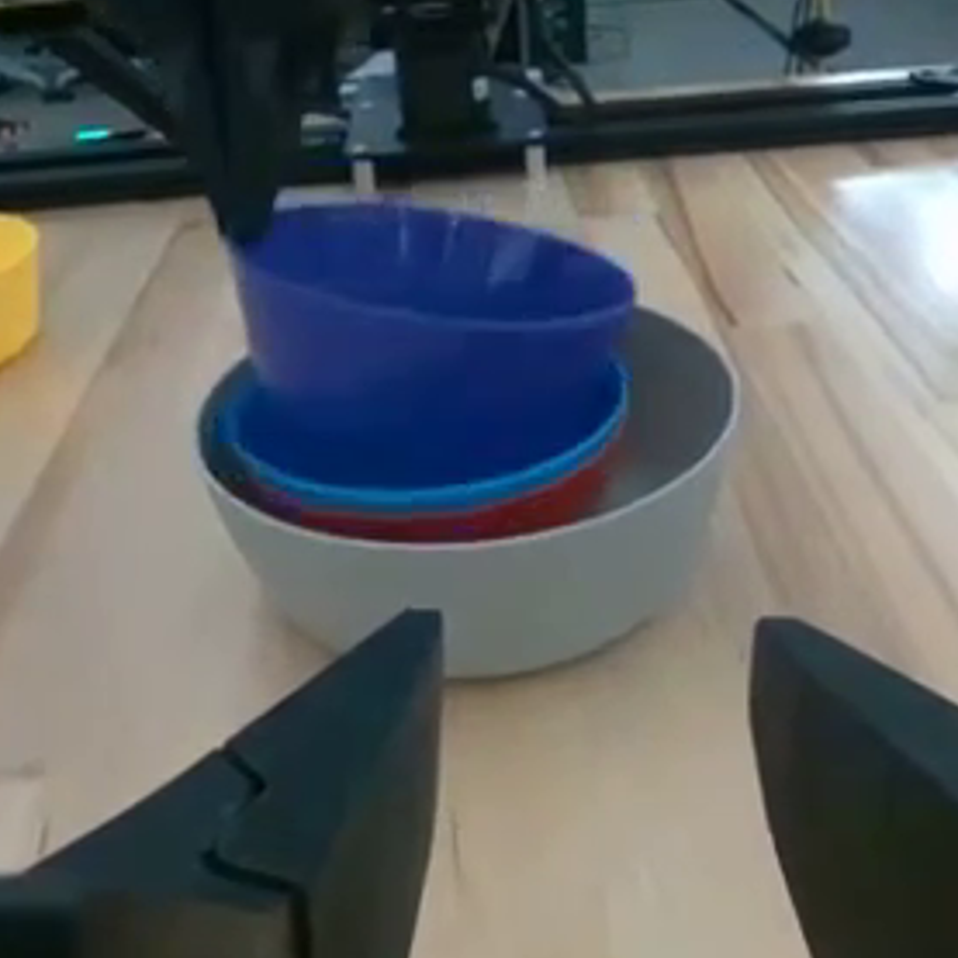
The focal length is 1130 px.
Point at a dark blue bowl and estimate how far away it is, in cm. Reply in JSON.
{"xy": [395, 354], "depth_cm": 28.7}
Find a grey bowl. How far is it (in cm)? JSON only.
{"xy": [548, 593], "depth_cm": 29.3}
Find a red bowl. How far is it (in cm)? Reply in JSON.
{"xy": [558, 506], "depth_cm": 30.4}
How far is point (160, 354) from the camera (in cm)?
51.4
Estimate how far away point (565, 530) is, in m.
0.28
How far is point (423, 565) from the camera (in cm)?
27.8
